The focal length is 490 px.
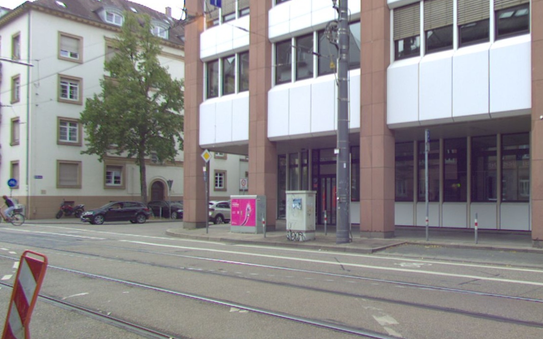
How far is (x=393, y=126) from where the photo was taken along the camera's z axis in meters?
16.5

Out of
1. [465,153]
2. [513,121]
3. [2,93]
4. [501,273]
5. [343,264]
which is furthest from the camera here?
[2,93]

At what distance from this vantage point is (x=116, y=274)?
10011 mm

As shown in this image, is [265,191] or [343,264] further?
[265,191]

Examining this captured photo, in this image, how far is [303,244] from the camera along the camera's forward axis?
53.0 ft

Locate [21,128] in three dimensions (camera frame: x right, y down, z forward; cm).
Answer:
(-1829, -291, 4003)

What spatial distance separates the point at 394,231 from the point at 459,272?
683 centimetres

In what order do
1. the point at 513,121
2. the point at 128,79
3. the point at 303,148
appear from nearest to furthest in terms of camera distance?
1. the point at 513,121
2. the point at 303,148
3. the point at 128,79

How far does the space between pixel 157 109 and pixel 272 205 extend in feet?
77.1

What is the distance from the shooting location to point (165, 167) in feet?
150

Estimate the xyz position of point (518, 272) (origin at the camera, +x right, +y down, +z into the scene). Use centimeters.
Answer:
(521, 212, 974)

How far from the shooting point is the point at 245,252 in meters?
14.9

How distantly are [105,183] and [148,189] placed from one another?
371cm

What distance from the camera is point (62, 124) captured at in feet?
134

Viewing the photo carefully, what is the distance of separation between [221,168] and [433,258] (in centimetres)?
3989

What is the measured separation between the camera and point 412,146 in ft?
76.8

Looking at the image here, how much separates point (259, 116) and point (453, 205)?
8.76 m

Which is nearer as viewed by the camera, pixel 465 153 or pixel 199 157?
pixel 465 153

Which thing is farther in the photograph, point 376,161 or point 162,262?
point 376,161

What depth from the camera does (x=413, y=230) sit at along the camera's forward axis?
1996cm

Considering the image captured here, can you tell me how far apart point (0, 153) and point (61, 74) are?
28.3 ft

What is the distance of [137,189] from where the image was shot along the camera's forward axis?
4395cm

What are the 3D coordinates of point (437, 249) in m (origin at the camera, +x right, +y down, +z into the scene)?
(4.94, 2.32, 14.12)
